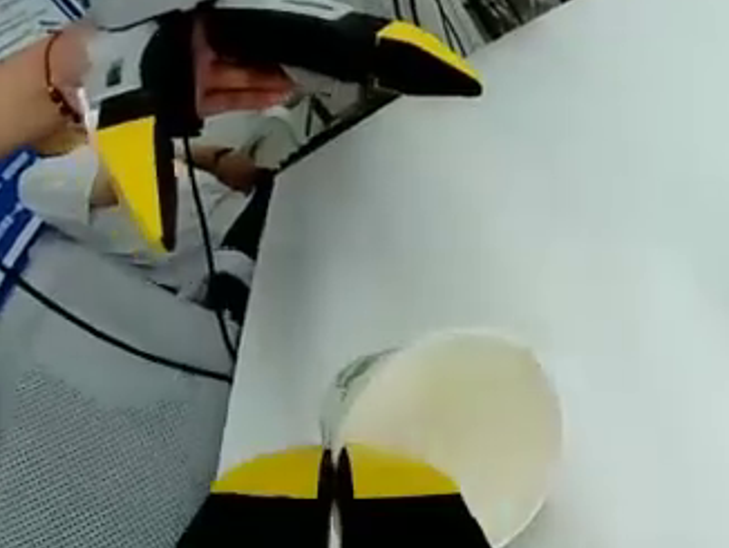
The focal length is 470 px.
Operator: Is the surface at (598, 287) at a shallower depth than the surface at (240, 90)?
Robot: Yes.
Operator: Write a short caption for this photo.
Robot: Gripper reaching for a cup as a hand holds another gripper
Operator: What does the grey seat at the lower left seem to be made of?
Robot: It seems to be made of a woven mesh fabric.
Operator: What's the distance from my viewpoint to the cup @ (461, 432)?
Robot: Approximately 12.0 cm.
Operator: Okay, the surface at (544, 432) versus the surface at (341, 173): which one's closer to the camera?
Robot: The surface at (544, 432) is nearer.
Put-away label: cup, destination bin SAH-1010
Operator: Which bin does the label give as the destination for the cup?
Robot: SAH-1010
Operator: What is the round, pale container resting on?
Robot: a white tabletop
